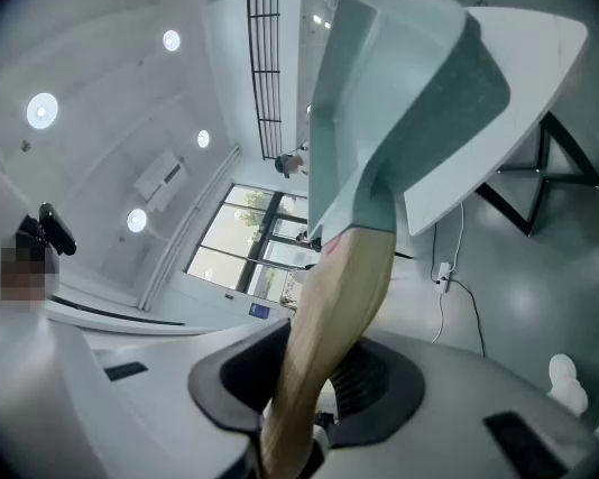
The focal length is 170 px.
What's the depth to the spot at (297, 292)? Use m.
4.26 m
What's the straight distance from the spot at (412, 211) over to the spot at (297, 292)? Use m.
4.01 m
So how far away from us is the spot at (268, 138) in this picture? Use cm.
548 cm
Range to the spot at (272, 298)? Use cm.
431 cm
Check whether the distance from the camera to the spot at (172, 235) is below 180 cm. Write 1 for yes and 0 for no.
0
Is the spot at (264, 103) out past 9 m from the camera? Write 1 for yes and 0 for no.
0
